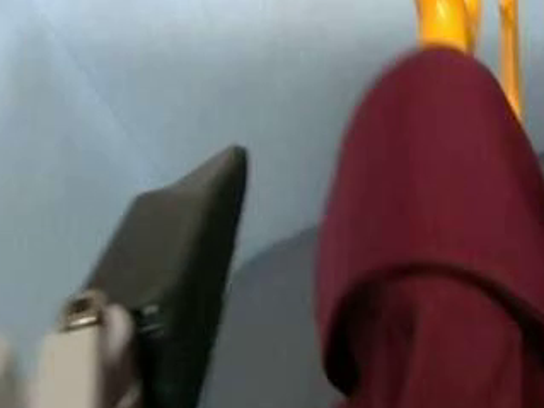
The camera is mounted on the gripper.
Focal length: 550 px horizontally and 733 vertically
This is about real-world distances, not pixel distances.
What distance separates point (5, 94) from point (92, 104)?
10 cm

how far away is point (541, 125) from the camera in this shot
61 cm

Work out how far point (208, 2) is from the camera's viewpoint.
63 cm

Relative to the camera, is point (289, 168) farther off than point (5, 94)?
yes

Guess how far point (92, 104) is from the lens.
68 cm

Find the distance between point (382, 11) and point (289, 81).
12 cm

